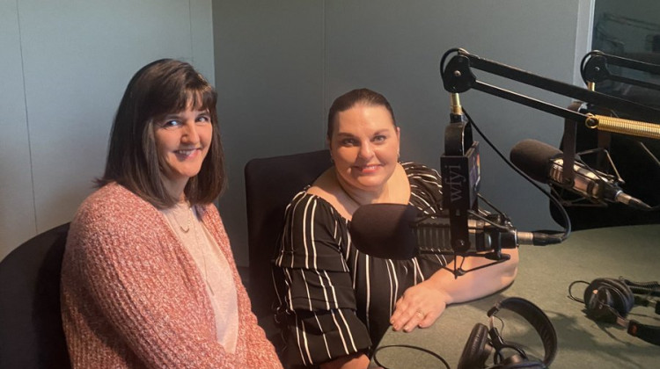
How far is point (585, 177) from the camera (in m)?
1.045
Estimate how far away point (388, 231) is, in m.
0.887
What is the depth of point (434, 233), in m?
0.865
